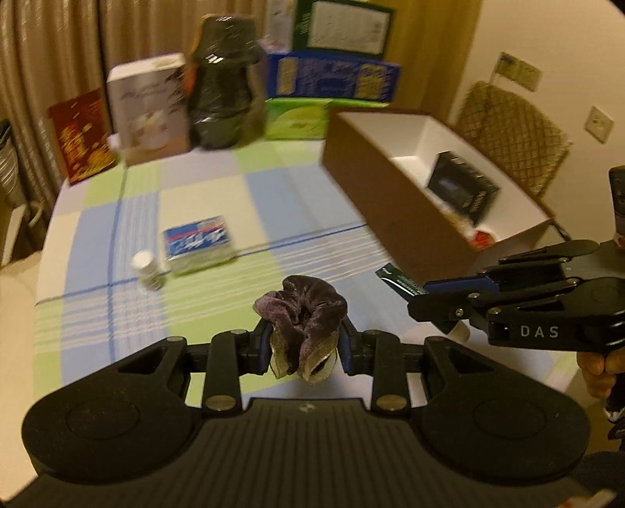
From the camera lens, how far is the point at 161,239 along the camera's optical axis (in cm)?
36.6

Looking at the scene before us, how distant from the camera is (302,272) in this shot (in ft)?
1.19

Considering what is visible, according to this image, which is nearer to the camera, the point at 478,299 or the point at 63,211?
the point at 478,299

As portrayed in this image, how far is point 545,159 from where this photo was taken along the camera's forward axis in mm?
642

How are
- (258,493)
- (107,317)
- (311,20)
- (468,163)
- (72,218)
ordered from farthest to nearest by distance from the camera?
1. (468,163)
2. (311,20)
3. (72,218)
4. (107,317)
5. (258,493)

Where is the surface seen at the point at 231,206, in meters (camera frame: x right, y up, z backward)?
(-0.114, 0.065, -0.427)

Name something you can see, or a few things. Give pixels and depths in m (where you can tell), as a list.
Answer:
- black packet (461, 188): 0.454 m
- red box (82, 137): 0.368 m
- blue-labelled clear box (199, 244)
- tube (398, 281): 0.199 m
- purple velvet scrunchie (302, 309): 0.139 m
- open brown cardboard box (390, 195): 0.360 m

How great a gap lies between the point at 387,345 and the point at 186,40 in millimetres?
1523

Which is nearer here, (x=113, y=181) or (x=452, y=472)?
(x=452, y=472)

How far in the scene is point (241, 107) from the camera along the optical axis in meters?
0.48

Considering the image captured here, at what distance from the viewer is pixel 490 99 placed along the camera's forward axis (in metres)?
0.76

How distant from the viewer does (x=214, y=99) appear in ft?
1.47

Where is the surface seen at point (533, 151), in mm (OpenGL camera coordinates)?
(718, 310, -678)

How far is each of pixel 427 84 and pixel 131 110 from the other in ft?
3.04

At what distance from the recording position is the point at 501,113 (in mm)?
743

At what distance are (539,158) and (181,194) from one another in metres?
0.98

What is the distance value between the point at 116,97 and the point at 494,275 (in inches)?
21.96

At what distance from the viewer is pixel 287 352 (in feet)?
0.42
